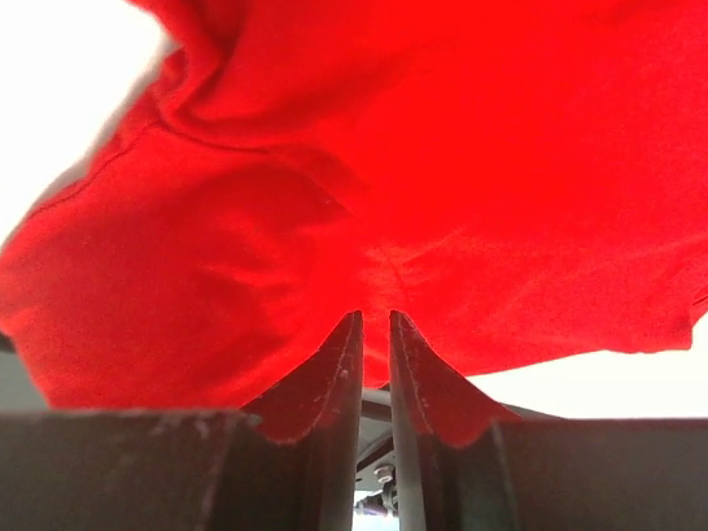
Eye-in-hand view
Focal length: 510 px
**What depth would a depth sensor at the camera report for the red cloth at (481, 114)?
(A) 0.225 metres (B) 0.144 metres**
B

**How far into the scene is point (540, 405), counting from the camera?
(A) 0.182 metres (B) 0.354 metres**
B

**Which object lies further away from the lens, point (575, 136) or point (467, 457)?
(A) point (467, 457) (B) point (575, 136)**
B

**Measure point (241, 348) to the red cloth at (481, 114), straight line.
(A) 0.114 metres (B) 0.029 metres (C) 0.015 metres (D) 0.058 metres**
A

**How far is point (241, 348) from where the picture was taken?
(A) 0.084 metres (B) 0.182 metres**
B

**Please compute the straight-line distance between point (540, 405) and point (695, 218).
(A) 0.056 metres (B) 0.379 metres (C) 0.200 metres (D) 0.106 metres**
C

